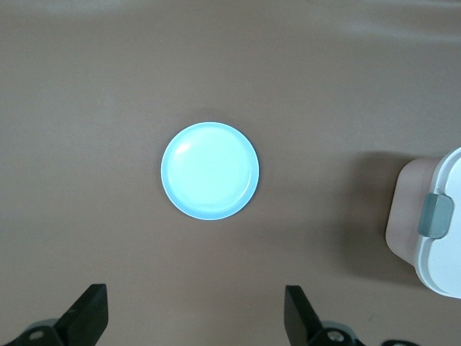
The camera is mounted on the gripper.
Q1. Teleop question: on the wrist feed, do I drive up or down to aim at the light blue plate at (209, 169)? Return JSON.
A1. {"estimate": "up"}

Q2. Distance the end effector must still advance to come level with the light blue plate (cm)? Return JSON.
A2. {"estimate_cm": 43}

